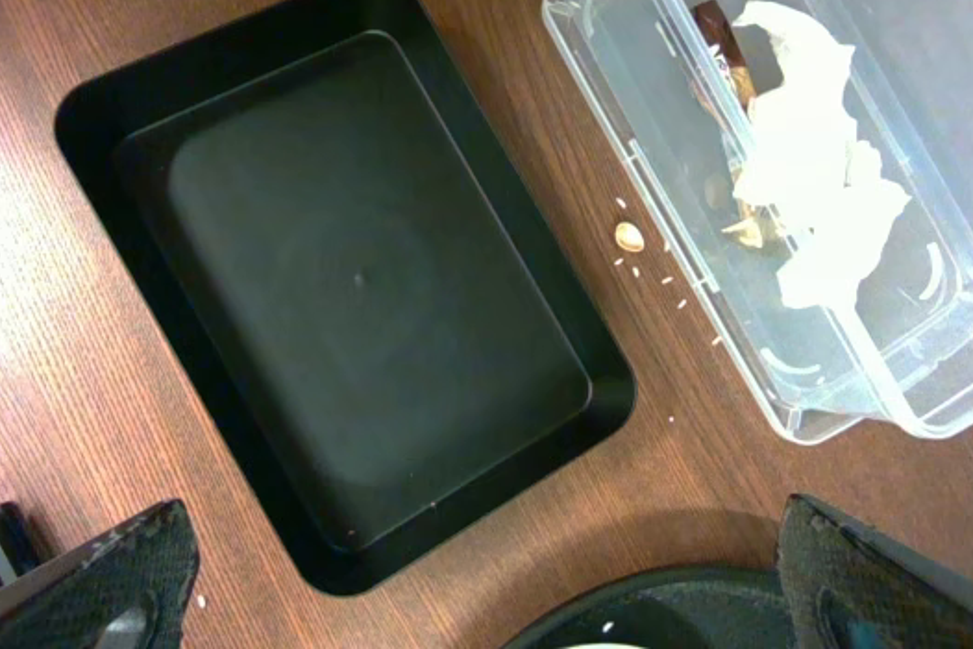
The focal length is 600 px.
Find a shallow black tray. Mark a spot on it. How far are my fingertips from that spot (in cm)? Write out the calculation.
Where the fingertips would meet: at (486, 529), depth ≈ 9.5 cm
Shallow black tray: at (381, 322), depth ≈ 32.9 cm
Ahead = object depth − fingertip depth = 32.9 − 9.5 = 23.4 cm
Right of the fingertips ≈ -5.9 cm
Down from the fingertips ≈ -3.1 cm
Distance = √(ahead² + right² + down²) = √(23.4² + (-5.9)² + (-3.1)²) = 24.3 cm
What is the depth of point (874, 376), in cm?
26.4
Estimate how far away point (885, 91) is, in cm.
39.6
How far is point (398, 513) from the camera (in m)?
0.320
